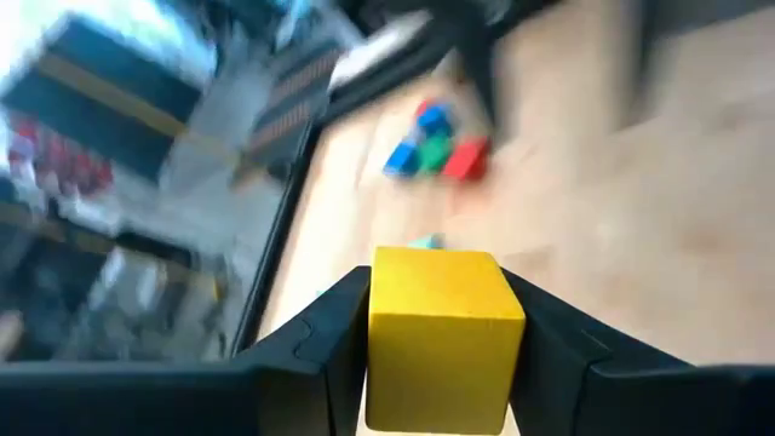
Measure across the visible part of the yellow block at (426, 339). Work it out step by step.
Physical size ≈ 3.0 cm
Edges: (368, 337), (519, 344)
Size in the image = √((519 - 368)² + (344 - 337)²) = 151 px
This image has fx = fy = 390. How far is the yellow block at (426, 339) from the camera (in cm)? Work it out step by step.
Distance = focal length · physical size / size in the image = 390 · 3.0 / 151 = 7.7 cm
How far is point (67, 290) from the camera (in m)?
2.623
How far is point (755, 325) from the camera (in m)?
0.191
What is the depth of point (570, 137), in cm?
31.7
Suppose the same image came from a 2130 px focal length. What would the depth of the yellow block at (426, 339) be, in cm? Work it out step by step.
Distance = focal length · physical size / size in the image = 2130 · 3.0 / 151 = 42.3 cm
